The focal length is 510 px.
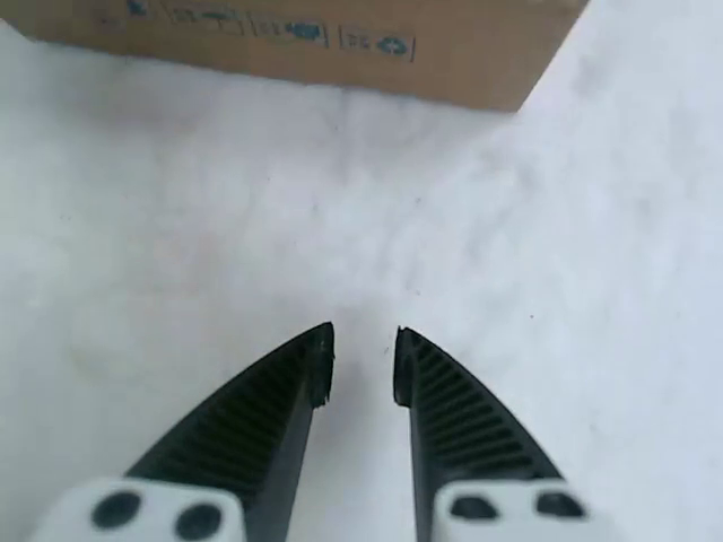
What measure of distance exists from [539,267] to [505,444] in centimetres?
9.8

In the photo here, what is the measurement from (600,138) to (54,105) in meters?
0.203

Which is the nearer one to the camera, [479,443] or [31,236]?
[479,443]

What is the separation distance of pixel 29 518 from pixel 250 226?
119mm

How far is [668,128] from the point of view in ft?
0.613

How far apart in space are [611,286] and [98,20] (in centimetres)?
19.9

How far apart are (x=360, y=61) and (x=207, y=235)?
8.1cm

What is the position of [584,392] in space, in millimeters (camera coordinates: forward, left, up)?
(169, -71, -40)

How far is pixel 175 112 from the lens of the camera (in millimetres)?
191

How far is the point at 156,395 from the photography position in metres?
0.171

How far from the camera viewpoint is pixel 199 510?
0.073 meters

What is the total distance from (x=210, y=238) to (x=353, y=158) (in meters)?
0.059

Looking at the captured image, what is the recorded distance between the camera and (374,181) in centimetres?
18.5

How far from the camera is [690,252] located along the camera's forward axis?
0.584ft

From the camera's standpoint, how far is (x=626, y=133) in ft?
0.613

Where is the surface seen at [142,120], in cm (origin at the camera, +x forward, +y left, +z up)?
(19.0, 8.5, 5.6)

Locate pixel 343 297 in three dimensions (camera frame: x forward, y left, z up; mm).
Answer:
(177, 9, -9)

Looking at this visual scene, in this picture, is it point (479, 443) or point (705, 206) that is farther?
point (705, 206)

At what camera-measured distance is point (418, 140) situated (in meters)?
0.188

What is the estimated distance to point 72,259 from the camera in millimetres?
180

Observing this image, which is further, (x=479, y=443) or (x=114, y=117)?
(x=114, y=117)
